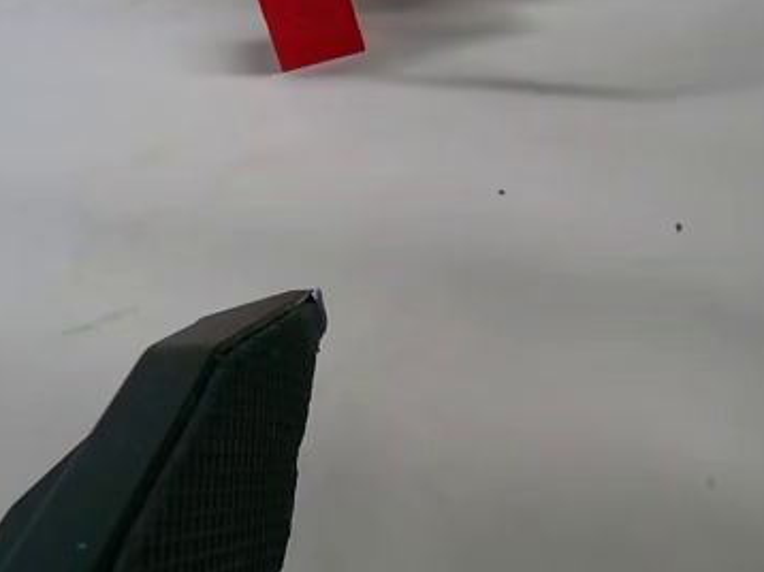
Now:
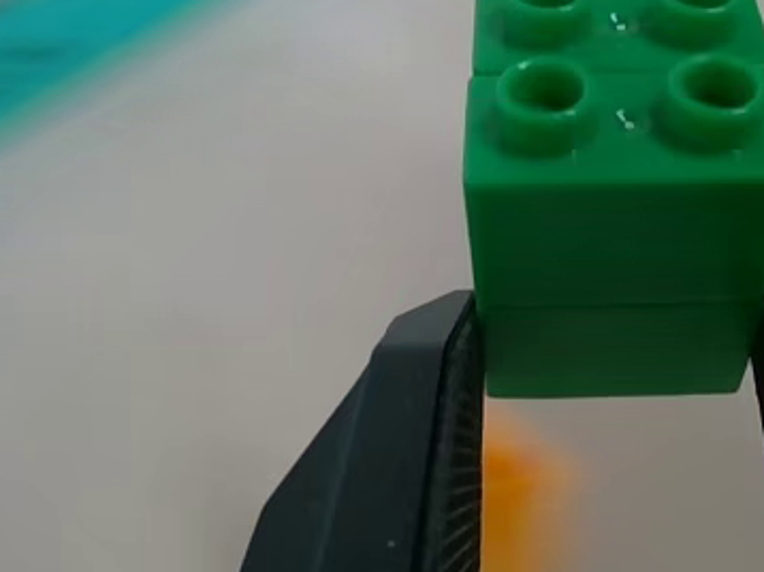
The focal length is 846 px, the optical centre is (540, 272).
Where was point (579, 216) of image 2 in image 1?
moved
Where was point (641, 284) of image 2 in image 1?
moved
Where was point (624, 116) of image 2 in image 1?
moved
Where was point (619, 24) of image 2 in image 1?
moved
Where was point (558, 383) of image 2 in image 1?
on the gripper
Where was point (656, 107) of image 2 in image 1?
moved
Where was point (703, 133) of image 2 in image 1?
moved
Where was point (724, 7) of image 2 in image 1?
moved
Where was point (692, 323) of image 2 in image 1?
moved
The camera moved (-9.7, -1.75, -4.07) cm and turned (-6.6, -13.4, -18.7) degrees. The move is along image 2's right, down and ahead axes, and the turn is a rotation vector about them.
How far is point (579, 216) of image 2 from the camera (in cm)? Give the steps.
In image 1: it moved, so can't triangulate
Depth: about 8.5 cm
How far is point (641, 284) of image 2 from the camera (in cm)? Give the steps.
In image 1: it moved, so can't triangulate
Depth: about 9.3 cm
